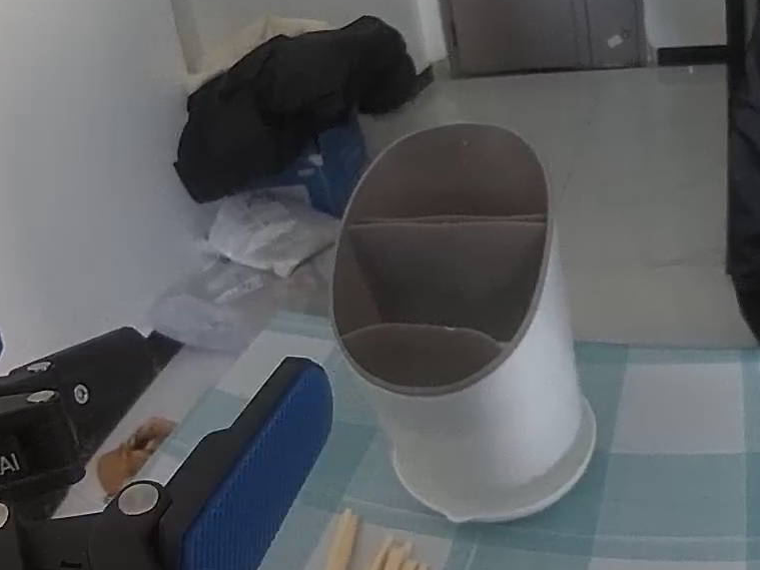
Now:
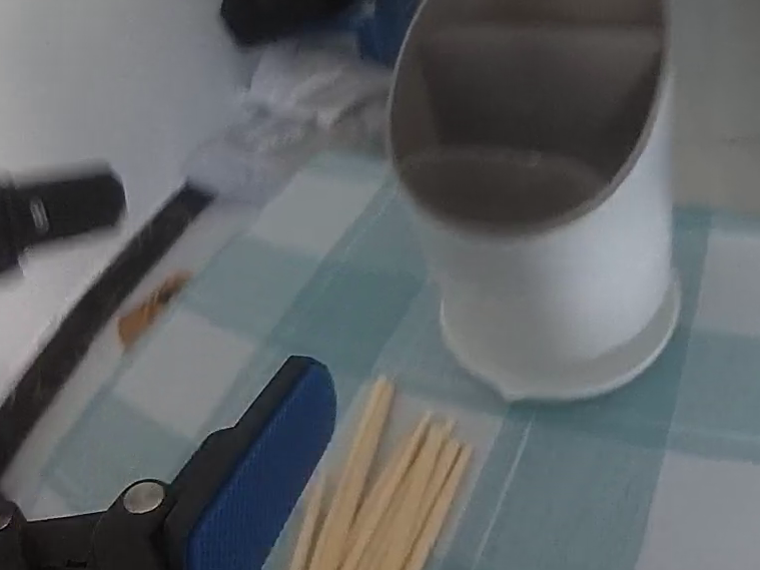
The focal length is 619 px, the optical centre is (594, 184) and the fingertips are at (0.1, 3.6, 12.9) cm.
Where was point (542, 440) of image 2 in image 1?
[486, 555]
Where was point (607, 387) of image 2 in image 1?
[538, 506]
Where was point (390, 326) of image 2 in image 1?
[351, 467]
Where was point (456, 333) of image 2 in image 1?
[406, 470]
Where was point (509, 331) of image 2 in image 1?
[450, 466]
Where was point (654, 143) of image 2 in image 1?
[547, 305]
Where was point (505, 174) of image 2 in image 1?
[430, 342]
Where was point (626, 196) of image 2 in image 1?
[533, 348]
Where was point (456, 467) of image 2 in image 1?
out of view
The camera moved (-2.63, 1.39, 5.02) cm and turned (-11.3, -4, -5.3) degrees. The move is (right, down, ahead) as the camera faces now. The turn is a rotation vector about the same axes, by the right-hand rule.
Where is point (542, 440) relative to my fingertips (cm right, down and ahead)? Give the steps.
Same point in image 1: (486, 555)
Lens distortion: too large to triangulate
Depth by eye: about 25.2 cm
Right of the camera: about -2.3 cm
Down from the camera: about 11.1 cm
Offset = (right, down, depth) - fingertips = (-2.3, 11.1, 25.2) - (0.1, 3.6, 12.9) = (-2.4, 7.5, 12.3) cm
Would closing now pinch that exact spot? no
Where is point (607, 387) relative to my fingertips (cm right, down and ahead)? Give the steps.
Same point in image 1: (538, 506)
Lens distortion: too large to triangulate
Depth by eye: about 25.8 cm
Right of the camera: about 0.6 cm
Down from the camera: about 8.8 cm
Offset = (right, down, depth) - fingertips = (0.6, 8.8, 25.8) - (0.1, 3.6, 12.9) = (0.5, 5.2, 12.9) cm
Would closing now pinch that exact spot? no
